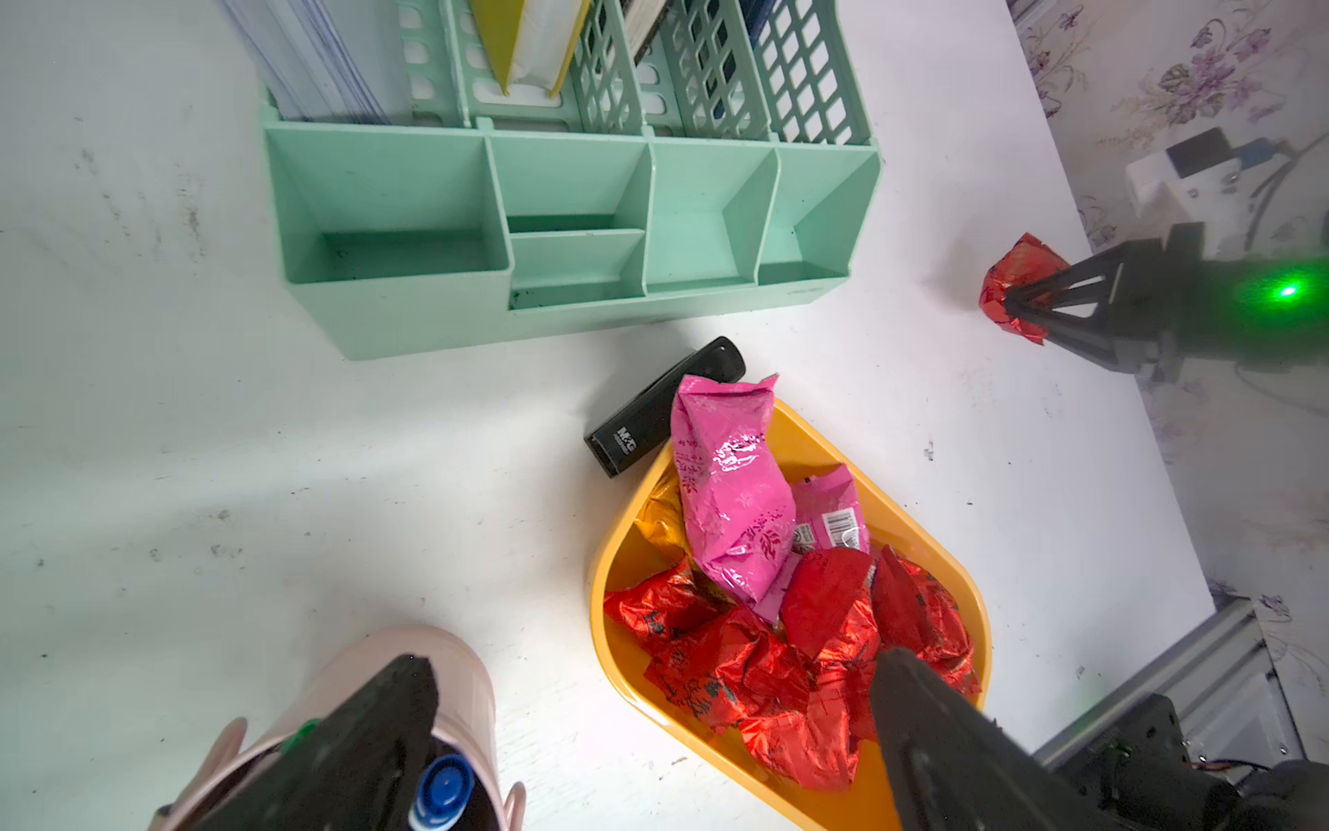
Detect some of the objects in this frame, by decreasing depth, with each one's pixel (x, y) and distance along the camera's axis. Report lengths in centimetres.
- green plastic desk organizer: [712, 174], 28.0 cm
- pink snack packet: [828, 513], 26.2 cm
- pink snack packet: [738, 505], 21.9 cm

